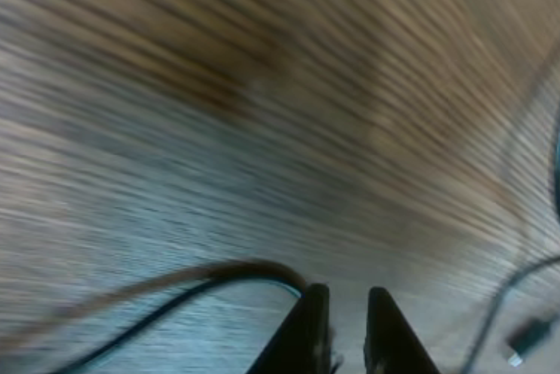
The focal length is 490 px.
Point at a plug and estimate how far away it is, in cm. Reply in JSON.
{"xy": [533, 333], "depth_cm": 28.0}
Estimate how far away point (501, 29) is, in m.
0.13
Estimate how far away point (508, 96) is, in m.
0.15
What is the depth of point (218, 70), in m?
0.10
